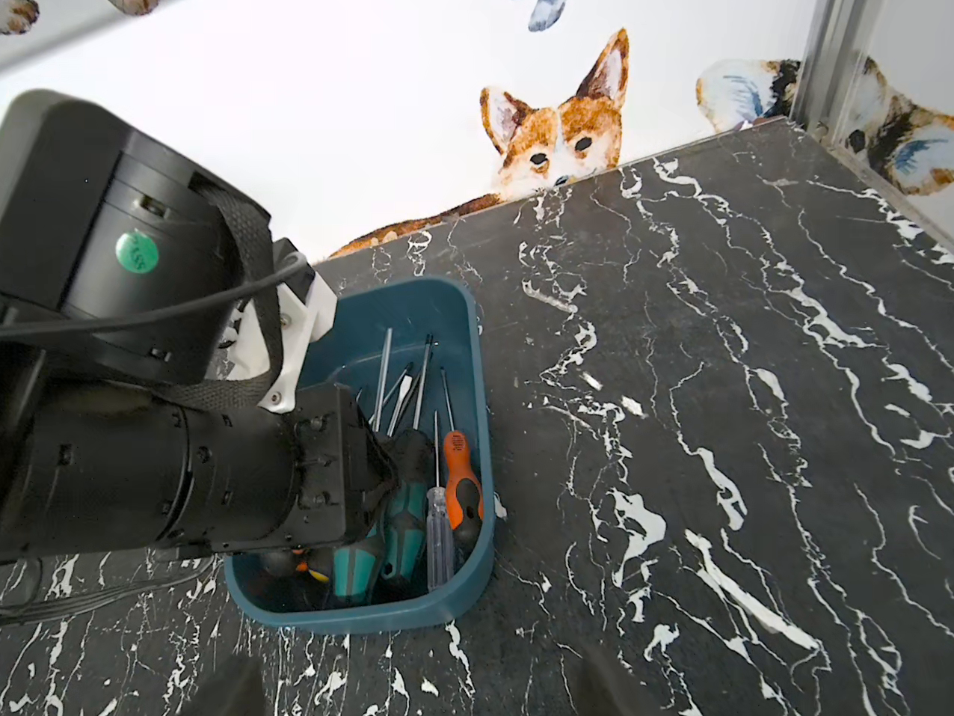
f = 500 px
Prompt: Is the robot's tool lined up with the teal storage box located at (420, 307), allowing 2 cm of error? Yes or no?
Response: no

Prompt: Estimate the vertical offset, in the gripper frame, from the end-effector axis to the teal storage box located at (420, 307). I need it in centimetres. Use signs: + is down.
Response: +4.0

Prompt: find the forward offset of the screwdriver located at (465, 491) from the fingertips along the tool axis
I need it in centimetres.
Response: 19.8

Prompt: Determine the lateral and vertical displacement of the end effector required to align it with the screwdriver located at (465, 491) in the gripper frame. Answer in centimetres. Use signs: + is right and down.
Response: (+2.6, +10.8)

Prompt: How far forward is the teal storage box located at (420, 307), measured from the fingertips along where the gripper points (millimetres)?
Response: 344

